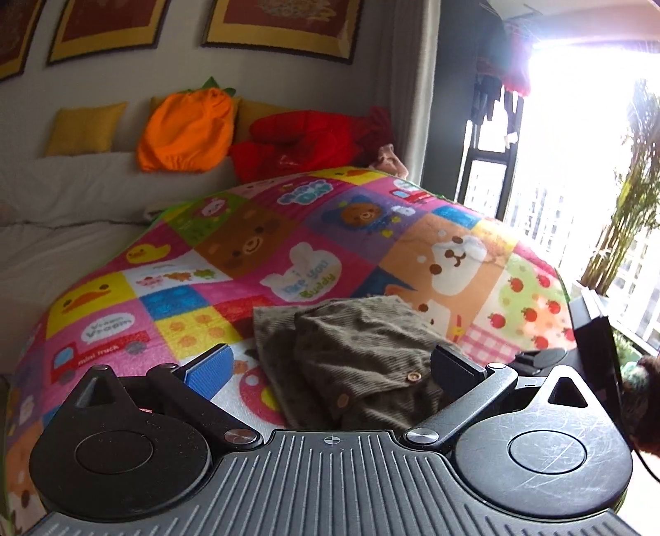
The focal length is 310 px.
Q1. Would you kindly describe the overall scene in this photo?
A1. A dark gripper reaches towards a folded brownish-green corduroy garment lying on a colourful cartoon-print cover. Behind it are cushions, a red item and framed pictures on a pale wall. Strong daylight comes in on the right, where a tall leafy plant stands.

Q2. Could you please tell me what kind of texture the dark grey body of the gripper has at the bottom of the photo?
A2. It has a row of parallel raised ridges running along it.

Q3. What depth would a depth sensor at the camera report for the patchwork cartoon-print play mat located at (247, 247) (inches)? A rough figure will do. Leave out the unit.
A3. 26

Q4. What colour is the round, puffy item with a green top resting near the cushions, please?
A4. Bright orange.

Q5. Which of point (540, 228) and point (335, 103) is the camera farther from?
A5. point (540, 228)

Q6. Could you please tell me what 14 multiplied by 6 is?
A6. 84.

